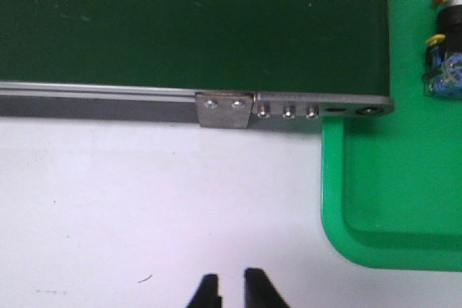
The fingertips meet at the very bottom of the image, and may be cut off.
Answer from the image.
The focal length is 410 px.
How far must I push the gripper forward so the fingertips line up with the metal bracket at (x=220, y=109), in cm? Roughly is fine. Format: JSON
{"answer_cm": 15}
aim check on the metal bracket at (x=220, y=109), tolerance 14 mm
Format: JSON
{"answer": false}
